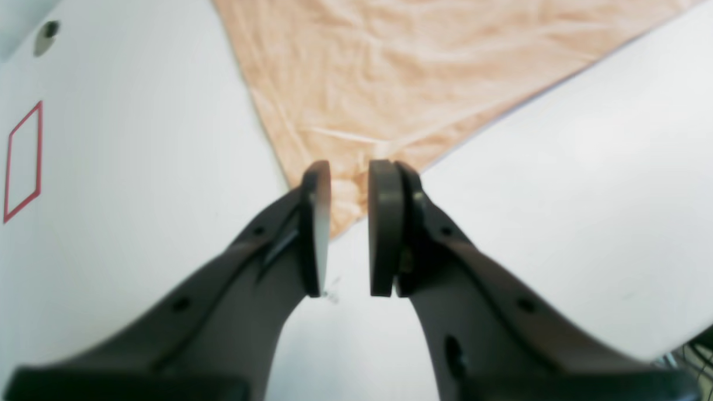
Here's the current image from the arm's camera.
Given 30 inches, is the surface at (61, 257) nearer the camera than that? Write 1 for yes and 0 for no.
1
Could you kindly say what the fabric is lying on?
The white surface.
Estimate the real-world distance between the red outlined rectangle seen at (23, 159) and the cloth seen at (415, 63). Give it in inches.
Somewhere around 21.3 inches.
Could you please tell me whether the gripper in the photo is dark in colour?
Yes, it is dark.
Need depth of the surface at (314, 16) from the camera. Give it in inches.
Around 11.2 inches.
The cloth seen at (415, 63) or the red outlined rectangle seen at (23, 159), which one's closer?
The cloth, I think.
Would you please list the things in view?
A peach-coloured cloth, a white surface with a red outlined shape, a small dark round spot, some cables and a black gripper are in view.
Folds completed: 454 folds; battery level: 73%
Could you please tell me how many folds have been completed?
A total of 454 folds have been completed.
